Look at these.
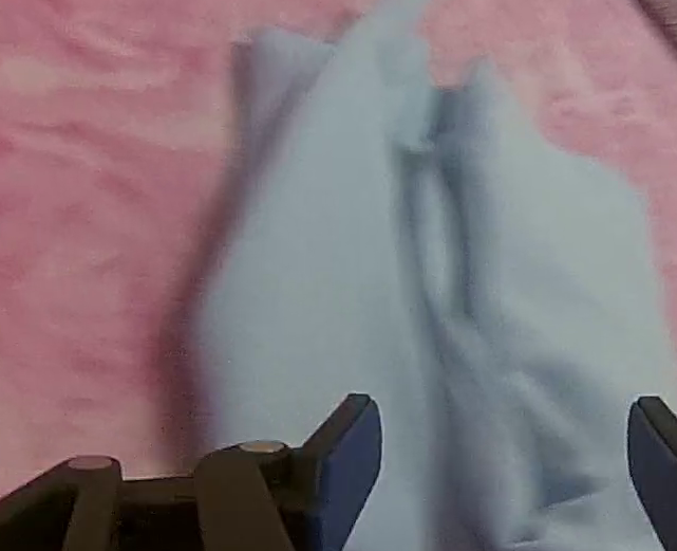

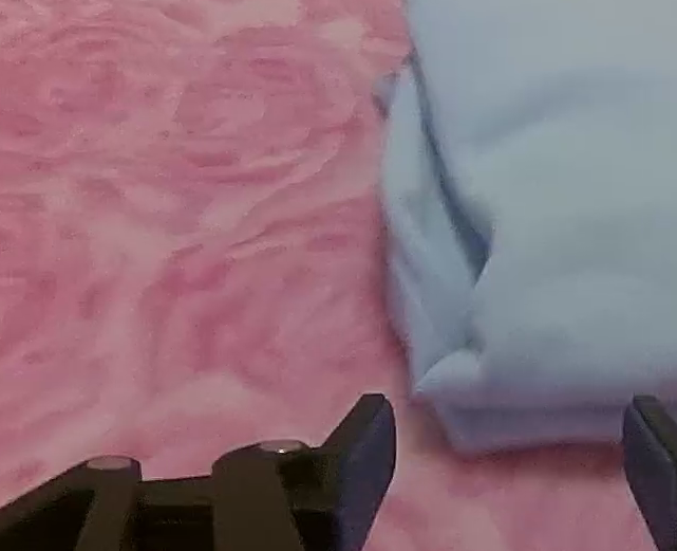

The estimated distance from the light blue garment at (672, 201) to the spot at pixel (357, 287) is 11.3 cm.
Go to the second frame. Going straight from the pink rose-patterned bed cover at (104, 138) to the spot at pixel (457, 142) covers 16.3 cm.
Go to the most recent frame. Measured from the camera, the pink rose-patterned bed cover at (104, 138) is 33.7 cm away.
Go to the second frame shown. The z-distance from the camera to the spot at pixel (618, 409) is 21.4 cm.
